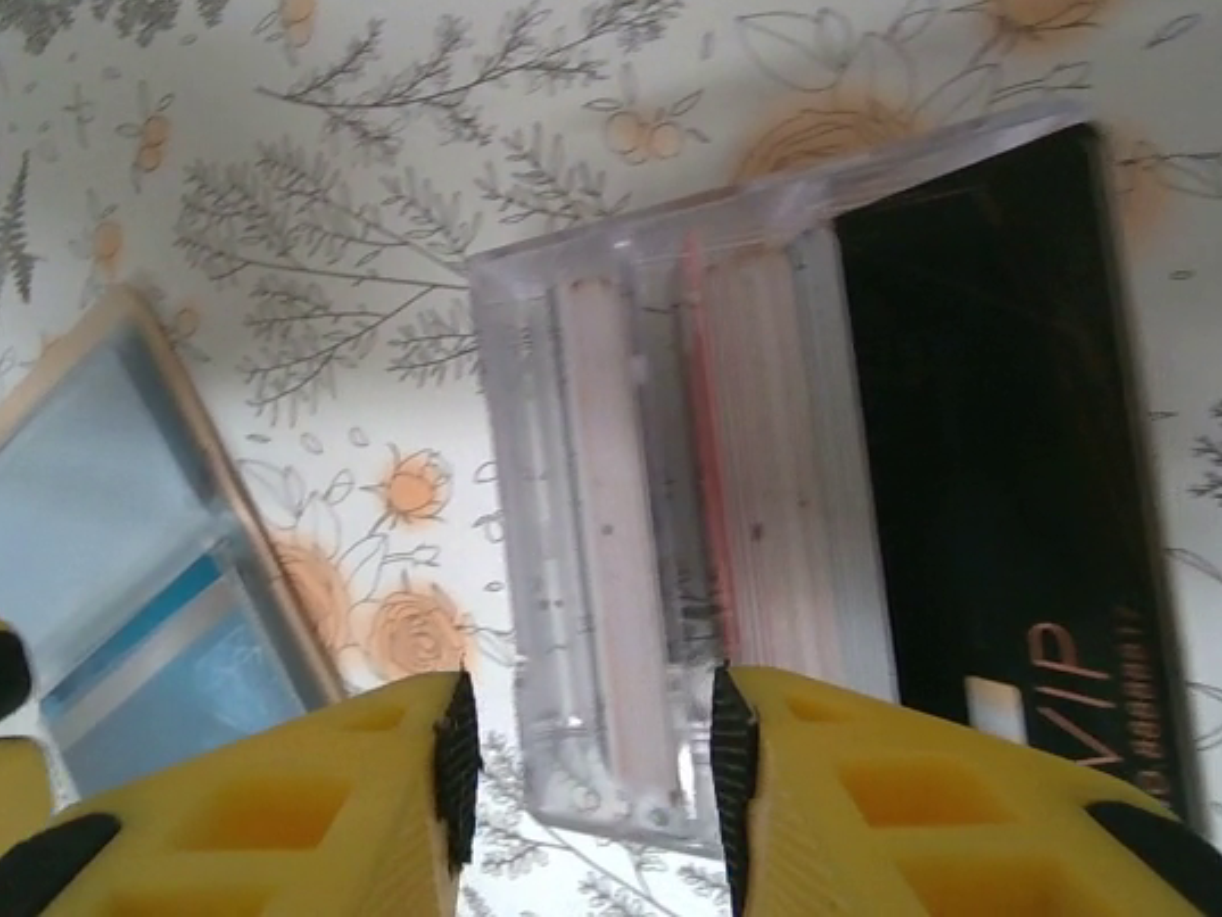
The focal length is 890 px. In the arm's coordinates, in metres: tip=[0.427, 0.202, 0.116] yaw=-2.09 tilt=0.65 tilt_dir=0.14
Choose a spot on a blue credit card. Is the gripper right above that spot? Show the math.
Blue credit card: at (185, 679)
Where the gripper would land: (793, 565)
Error right in the image: about -0.164 m
Error up in the image: about -0.038 m
Image right, in the arm's axes = (cos(yaw), sin(yaw)) = (cos(-2.09), sin(-2.09)) = (-0.496, -0.868)
Image up, in the arm's axes = (-sin(yaw), cos(yaw)) = (0.868, -0.496)
Move = error right * image right + error up * image up = -0.164 * (-0.496, -0.868) + (-0.038) * (0.868, -0.496) = (0.048, 0.161) m
New position = tip + move = (0.427, 0.202) + (0.048, 0.161) = (0.475, 0.363) m
Distance to move = sqrt(0.048^2 + 0.161^2) = 0.168 m
Lined up (within 0.02 m)? 0.168 >= 0.02, so no
